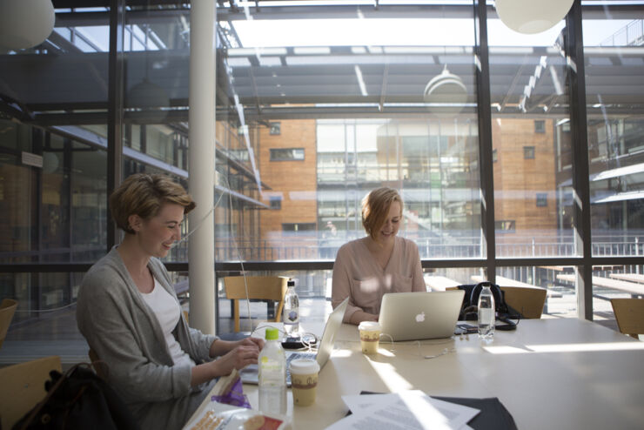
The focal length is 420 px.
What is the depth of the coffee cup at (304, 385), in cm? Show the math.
Edges: (304, 358), (304, 407)
Actual span across the view ≈ 13.2 cm
Span in the image = 407 - 358 = 49 px
Depth = focal length · actual span / span in the image = 420 · 13.2 / 49 = 113.1 cm
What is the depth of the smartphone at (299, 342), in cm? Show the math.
Edges: (281, 343), (317, 340)
Actual span across the view ≈ 14.5 cm
Span in the image = √((317 - 281)² + (343 - 340)²) = 36 px
Depth = focal length · actual span / span in the image = 420 · 14.5 / 36 = 169.2 cm
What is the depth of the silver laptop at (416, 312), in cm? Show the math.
Edges: (379, 318), (459, 314)
Actual span across the view ≈ 32.9 cm
Span in the image = √((459 - 379)² + (318 - 314)²) = 80 px
Depth = focal length · actual span / span in the image = 420 · 32.9 / 80 = 172.7 cm
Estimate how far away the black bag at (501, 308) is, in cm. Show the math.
Edges: (462, 302), (521, 316)
Actual span across the view ≈ 31.2 cm
Span in the image = √((521 - 462)² + (316 - 302)²) = 61 px
Depth = focal length · actual span / span in the image = 420 · 31.2 / 61 = 214.8 cm
